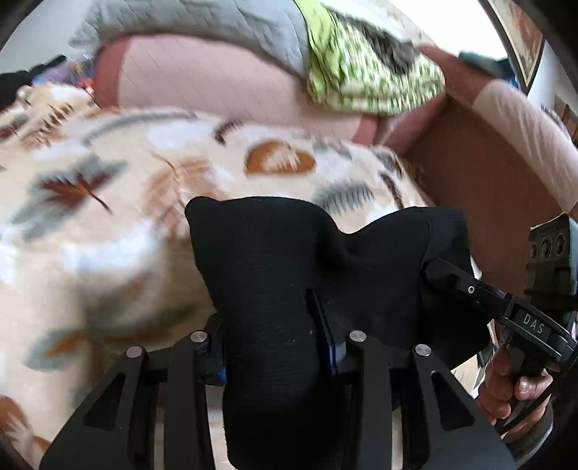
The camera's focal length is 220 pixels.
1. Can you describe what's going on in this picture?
A black gripper holds up a piece of dark cloth, while a hand is visible at the right by another black mechanical device that reaches toward the cloth. Behind them is a sofa draped with a leaf-patterned cover, with more fabrics lying along its back.
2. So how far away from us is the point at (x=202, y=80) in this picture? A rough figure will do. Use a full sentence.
The distance between the lens and the point at (x=202, y=80) is 15 inches.
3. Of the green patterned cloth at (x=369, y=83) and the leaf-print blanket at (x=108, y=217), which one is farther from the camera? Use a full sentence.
Ranking the leaf-print blanket at (x=108, y=217) and the green patterned cloth at (x=369, y=83) by depth, the farther comes out as the green patterned cloth.
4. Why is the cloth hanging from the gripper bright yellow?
It isn't yellow; it's black.
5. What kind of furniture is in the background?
It's a sofa with a leaf-patterned cover spread over it.
